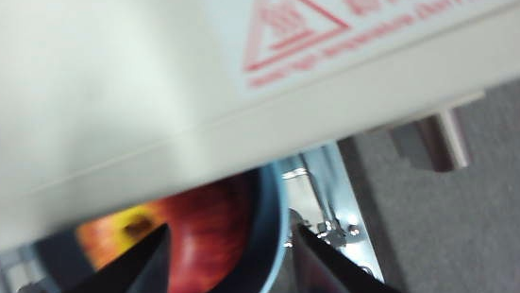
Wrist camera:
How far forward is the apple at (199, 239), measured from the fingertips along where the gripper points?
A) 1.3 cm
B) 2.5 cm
B)
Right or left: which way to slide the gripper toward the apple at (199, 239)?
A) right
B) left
B)
